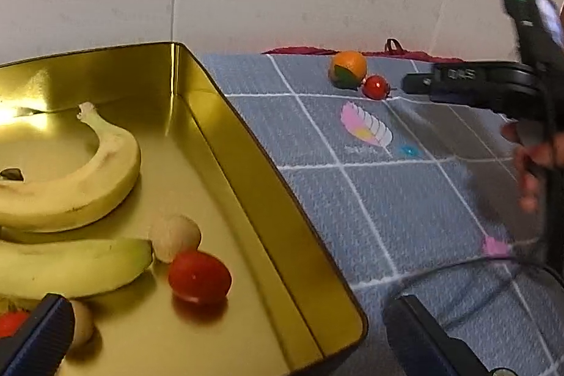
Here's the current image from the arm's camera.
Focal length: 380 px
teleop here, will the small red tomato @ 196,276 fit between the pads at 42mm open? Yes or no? yes
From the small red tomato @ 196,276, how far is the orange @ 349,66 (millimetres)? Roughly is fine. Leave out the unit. 293
